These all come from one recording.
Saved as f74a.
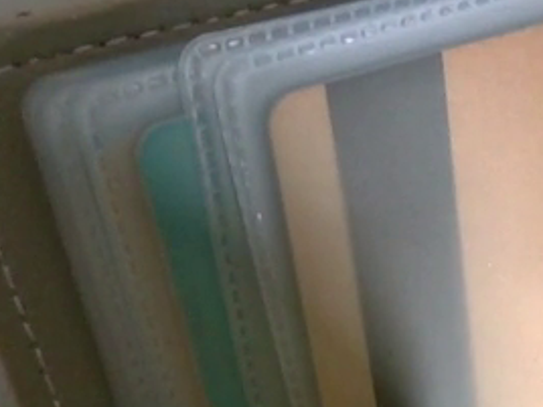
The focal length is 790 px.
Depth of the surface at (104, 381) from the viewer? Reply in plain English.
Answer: 8.2 centimetres from the camera.
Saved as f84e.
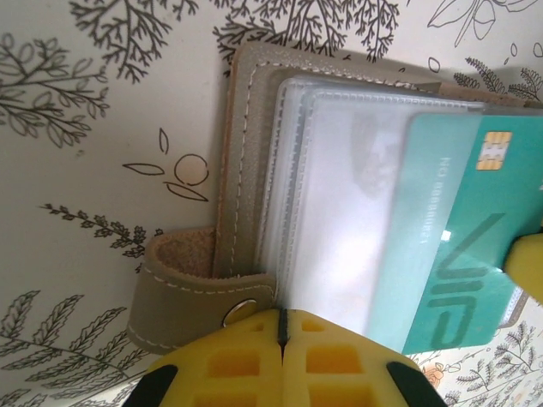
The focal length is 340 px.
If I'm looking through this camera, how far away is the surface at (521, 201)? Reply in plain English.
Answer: 10.1 centimetres.
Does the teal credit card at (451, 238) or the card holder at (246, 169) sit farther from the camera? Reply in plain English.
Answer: I'd go with the teal credit card.
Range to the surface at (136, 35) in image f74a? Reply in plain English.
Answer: Around 7.7 centimetres.
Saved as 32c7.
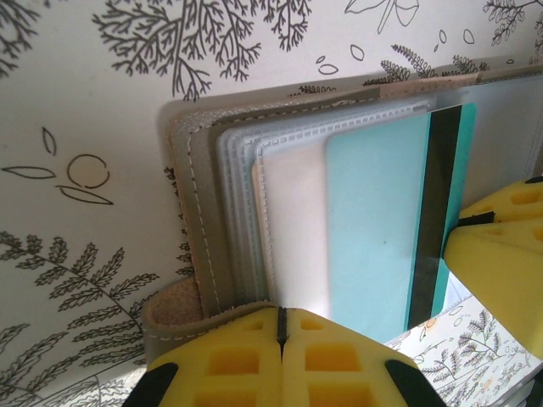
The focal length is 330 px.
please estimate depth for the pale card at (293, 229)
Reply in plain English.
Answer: Around 8.4 centimetres.
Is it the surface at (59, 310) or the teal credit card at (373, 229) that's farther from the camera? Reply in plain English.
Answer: The teal credit card at (373, 229), it's more distant.
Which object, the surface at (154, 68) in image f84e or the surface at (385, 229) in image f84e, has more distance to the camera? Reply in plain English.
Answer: The surface at (385, 229) in image f84e, I'd say.
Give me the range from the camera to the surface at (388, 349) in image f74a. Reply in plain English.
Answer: Looks like 8.8 centimetres.
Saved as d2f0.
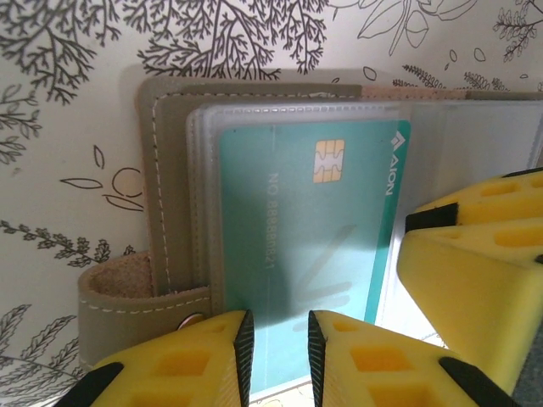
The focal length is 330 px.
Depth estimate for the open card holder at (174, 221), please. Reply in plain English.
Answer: Somewhere near 8.0 centimetres.
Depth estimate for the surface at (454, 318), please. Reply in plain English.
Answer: Its depth is about 7.4 centimetres.
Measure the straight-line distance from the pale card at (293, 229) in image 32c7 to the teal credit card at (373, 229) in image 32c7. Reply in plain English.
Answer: About 2.9 centimetres, straight-line.
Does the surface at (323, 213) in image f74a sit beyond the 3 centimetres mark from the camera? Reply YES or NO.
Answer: YES
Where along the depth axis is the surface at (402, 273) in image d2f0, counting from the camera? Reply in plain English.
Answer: Roughly 9.4 centimetres.
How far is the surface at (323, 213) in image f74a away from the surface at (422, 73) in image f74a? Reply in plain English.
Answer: Close to 1.8 centimetres.
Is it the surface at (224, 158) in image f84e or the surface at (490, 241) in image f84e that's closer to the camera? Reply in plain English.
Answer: The nearer one is the surface at (224, 158) in image f84e.
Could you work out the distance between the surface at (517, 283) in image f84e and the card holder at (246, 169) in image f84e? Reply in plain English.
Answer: ~10.0 centimetres
